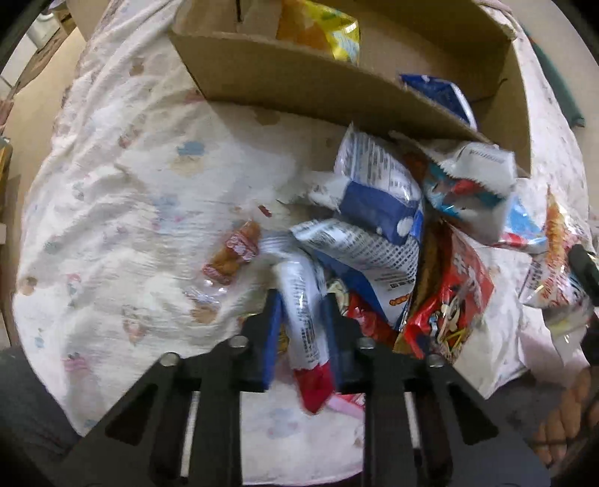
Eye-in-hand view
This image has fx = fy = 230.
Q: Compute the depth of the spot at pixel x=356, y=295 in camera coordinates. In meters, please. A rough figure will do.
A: Somewhere near 0.14 meters.
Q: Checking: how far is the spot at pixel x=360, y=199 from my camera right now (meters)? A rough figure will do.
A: Depth: 0.12 meters.
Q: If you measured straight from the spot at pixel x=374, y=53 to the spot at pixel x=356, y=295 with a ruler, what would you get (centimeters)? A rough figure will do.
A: Estimated: 23 centimeters.
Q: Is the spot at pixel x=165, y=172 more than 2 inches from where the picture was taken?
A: Yep
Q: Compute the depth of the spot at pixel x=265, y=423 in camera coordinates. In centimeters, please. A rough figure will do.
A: I'd say 12 centimeters.
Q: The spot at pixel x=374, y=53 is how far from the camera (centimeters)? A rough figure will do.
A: Approximately 17 centimeters.
